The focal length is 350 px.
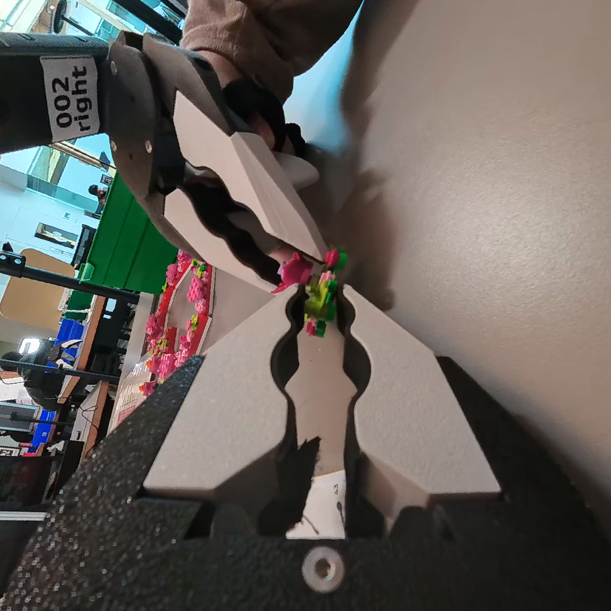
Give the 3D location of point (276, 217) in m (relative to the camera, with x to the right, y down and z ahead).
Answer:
(-0.012, -0.037, 0.152)

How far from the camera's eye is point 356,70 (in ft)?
0.763

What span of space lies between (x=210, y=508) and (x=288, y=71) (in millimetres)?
252

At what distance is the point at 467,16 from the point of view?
0.525 feet

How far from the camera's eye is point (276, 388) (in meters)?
0.084

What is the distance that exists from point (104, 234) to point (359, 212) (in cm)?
40.8

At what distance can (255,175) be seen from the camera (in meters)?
0.153

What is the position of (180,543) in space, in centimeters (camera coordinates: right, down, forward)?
(-2.0, 3.7, 5.4)

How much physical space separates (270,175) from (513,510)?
0.461ft

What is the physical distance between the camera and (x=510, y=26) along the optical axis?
13.7 centimetres

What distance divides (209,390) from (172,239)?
151mm

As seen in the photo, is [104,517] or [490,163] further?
[490,163]

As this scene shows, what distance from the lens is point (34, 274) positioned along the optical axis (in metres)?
0.647

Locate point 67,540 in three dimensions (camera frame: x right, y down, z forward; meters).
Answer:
(-0.038, 0.037, 0.056)

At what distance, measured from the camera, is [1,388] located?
3.772 meters

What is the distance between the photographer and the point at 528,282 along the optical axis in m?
0.102

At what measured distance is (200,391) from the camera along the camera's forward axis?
0.084 meters

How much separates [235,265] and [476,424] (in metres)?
0.134

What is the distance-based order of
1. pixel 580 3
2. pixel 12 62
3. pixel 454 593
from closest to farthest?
pixel 454 593 < pixel 580 3 < pixel 12 62

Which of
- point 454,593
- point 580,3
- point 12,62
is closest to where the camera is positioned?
point 454,593

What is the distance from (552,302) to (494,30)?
0.392 ft
